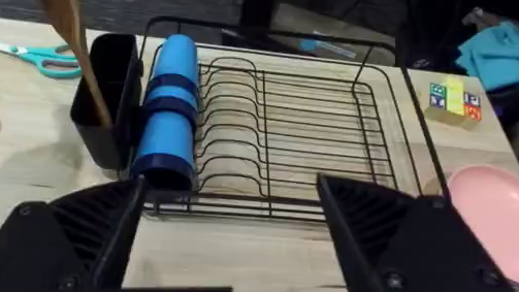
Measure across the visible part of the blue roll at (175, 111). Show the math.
Actual size ≈ 6.9 cm
Opposite edges: (145, 110), (197, 112)
Size in the image = √((197 - 145)² + (112 - 110)²) = 52 px
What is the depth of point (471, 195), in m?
0.56
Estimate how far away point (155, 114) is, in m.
0.49
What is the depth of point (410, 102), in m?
0.68
